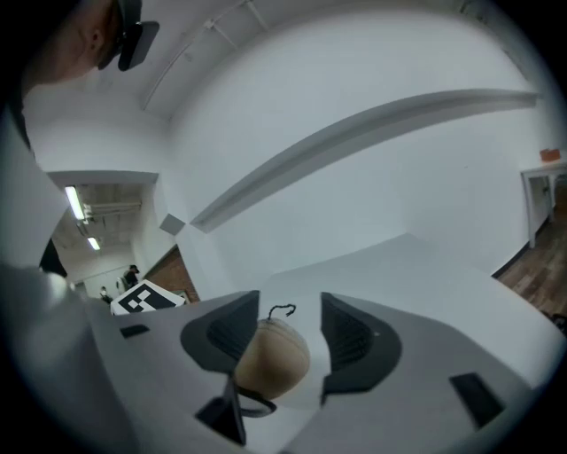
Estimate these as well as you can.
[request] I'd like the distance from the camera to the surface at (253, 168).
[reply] In this image, the depth of the surface at (253, 168) is roughly 89.9 cm.
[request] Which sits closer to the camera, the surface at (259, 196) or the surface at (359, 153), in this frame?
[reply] Looking at the surface at (259, 196) and the surface at (359, 153), the camera sits closer to the surface at (359, 153).
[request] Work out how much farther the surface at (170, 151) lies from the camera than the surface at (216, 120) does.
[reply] The camera's distance to the surface at (170, 151) is greater than its distance to the surface at (216, 120) by 37.7 cm.
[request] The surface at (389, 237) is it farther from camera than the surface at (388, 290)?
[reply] Yes.
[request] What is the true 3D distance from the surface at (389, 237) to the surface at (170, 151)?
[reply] The surface at (389, 237) and the surface at (170, 151) are 260.2 cm apart.
